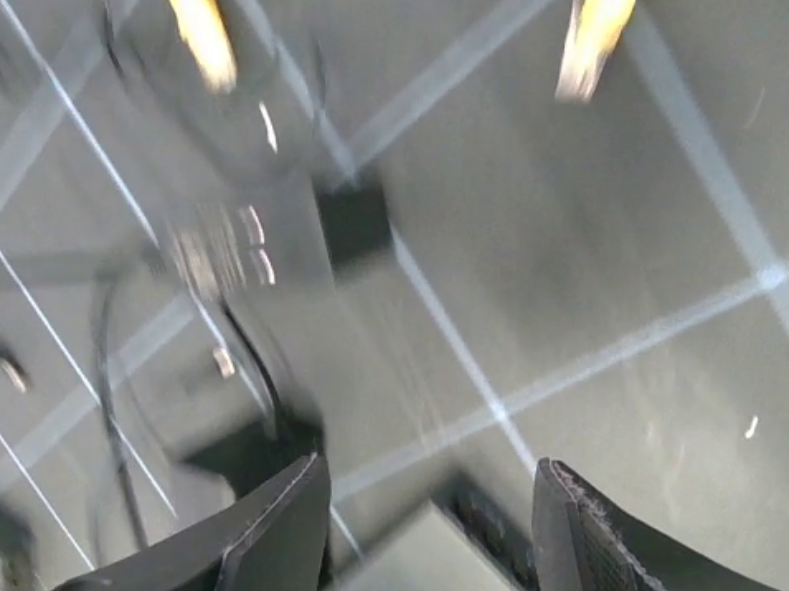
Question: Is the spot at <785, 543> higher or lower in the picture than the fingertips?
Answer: Lower.

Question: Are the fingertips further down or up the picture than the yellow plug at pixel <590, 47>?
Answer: Down.

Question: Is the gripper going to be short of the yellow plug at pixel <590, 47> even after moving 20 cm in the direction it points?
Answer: No.

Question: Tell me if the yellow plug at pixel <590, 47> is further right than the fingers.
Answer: Yes.

